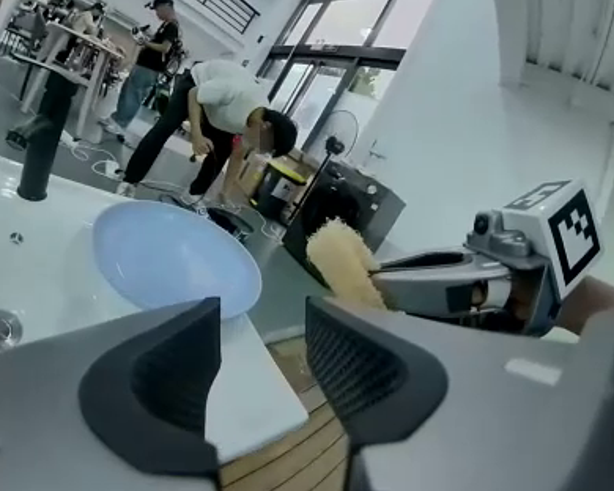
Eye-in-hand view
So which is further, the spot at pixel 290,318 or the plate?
the spot at pixel 290,318
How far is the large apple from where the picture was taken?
I don't see any large apple in this image.
